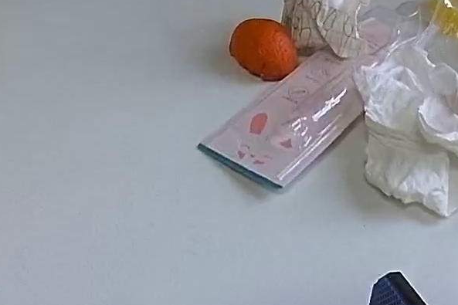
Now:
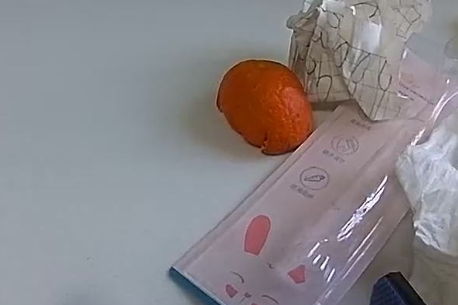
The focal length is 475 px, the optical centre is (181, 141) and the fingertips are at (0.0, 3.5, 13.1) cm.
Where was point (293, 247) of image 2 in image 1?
[283, 129]
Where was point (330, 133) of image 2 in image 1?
[311, 66]
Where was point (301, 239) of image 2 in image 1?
[289, 125]
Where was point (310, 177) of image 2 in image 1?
[295, 91]
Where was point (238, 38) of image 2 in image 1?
[243, 11]
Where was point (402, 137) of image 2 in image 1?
[360, 64]
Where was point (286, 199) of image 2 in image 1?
[279, 104]
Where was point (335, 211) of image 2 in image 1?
[312, 107]
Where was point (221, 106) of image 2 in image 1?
[232, 52]
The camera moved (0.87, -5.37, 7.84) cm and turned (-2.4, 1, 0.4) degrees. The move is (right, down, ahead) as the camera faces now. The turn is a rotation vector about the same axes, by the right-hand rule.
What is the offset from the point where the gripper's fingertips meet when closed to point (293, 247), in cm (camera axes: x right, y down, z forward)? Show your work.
Same point in image 1: (283, 129)
Lens distortion: small
Corrected for the turn = (283, 129) rotated by (2.4, -1, -0.4) degrees = (274, 108)
Disparity in y = 108 − 247 = -139 px
Pixels from centre = 108 − 141 = -33 px
Depth = (focal length × move down − pixels from centre × move ahead) ÷ disparity = (475 × (-5.37) − (-33) × 7.84) ÷ (-139) = (-2550.75 − (-258.72)) ÷ (-139) = -2292.03 ÷ (-139) = 16.5 cm
Right of the camera ≈ 4.1 cm
Down from the camera ≈ 3.8 cm
Offset = (right, down, depth) − fingertips = (4.1, 3.8, 16.5) − (0.0, 3.5, 13.1) = (4.1, 0.3, 3.4) cm
Between the fingers? no
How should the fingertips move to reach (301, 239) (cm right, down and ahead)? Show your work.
Same point in image 1: (289, 125)
Lens distortion: small
Corrected for the turn = (289, 125) rotated by (2.4, -1, -0.4) degrees = (280, 104)
Disparity in y = 104 − 239 = -135 px
Pixels from centre = 104 − 141 = -37 px
Depth = (focal length × move down − pixels from centre × move ahead) ÷ disparity = (475 × (-5.37) − (-37) × 7.84) ÷ (-135) = (-2550.75 − (-290.08)) ÷ (-135) = -2260.67 ÷ (-135) = 16.7 cm
Right of the camera ≈ 4.4 cm
Down from the camera ≈ 3.6 cm
Offset = (right, down, depth) − fingertips = (4.4, 3.6, 16.7) − (0.0, 3.5, 13.1) = (4.4, 0.1, 3.6) cm
Between the fingers? no
